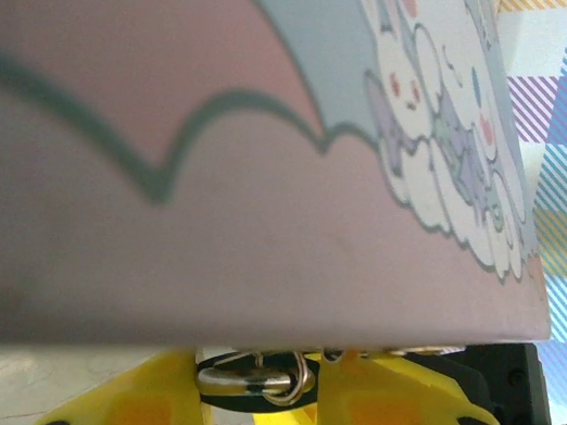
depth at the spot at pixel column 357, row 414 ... 67 mm
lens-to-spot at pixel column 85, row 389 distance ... 144 mm
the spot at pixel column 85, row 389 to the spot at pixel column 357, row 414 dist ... 115 mm
